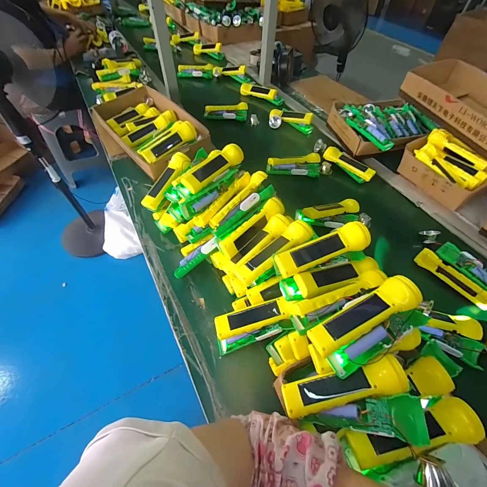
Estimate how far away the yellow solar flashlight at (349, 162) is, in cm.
79.8
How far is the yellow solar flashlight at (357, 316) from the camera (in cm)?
36.2
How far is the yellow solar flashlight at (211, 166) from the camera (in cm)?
58.0
